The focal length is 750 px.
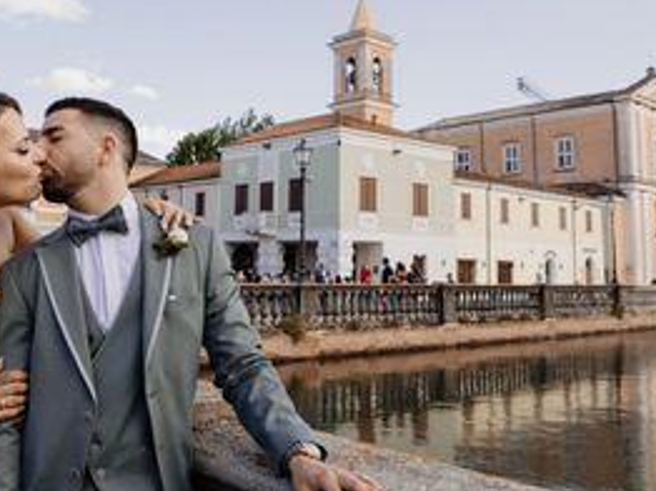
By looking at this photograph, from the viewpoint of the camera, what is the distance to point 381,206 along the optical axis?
3159 centimetres

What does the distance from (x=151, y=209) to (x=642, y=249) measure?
4454cm

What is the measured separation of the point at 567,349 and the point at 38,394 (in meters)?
25.4

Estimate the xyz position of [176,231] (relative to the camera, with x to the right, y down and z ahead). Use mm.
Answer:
(-408, -40, 1980)

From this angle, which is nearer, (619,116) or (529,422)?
(529,422)

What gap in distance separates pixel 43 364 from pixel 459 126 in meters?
48.3

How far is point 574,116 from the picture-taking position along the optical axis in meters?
44.8

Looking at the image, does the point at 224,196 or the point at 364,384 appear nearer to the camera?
the point at 364,384

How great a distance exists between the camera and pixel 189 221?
2.16 meters

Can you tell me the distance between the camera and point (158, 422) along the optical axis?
184cm

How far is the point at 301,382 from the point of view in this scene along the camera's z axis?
16.5 m

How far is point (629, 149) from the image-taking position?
42745 millimetres

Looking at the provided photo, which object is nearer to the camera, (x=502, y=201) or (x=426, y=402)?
(x=426, y=402)

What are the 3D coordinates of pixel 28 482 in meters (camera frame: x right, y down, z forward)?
(-0.71, 0.55, 1.77)

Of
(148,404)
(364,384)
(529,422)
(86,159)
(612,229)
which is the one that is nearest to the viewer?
(148,404)

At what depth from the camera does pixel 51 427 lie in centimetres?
178

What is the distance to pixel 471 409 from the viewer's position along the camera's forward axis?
15130 millimetres

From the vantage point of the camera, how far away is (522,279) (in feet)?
125

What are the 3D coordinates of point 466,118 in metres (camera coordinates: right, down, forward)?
(8.64, -8.18, 48.25)

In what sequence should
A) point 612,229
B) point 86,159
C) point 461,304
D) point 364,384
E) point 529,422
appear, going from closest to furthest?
point 86,159 → point 529,422 → point 364,384 → point 461,304 → point 612,229

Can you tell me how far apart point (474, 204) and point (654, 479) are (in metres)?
25.7

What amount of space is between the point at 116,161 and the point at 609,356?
24165 millimetres

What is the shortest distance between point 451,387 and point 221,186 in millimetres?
19076
